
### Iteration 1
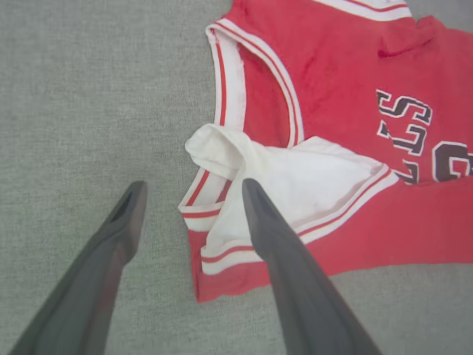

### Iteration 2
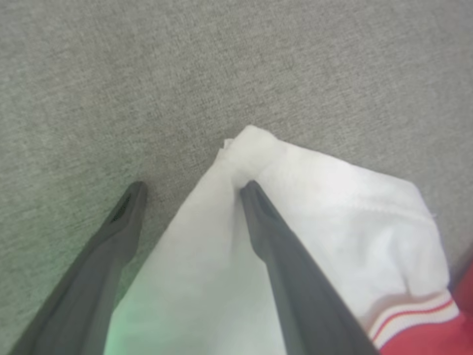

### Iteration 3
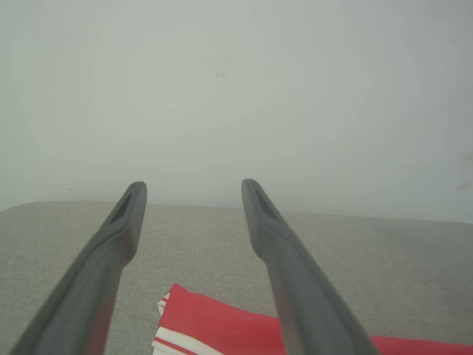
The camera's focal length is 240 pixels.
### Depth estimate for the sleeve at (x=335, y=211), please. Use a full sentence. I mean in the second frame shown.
The sleeve at (x=335, y=211) sits 118 mm from the camera.

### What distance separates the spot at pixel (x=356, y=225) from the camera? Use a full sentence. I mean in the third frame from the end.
The spot at pixel (x=356, y=225) has a depth from the camera of 189 mm.

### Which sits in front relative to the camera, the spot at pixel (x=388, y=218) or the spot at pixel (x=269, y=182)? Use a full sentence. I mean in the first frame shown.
Between the spot at pixel (x=388, y=218) and the spot at pixel (x=269, y=182), the one more in the foreground is the spot at pixel (x=269, y=182).

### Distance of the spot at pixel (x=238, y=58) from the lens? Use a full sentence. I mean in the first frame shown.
The depth of the spot at pixel (x=238, y=58) is 197 mm.

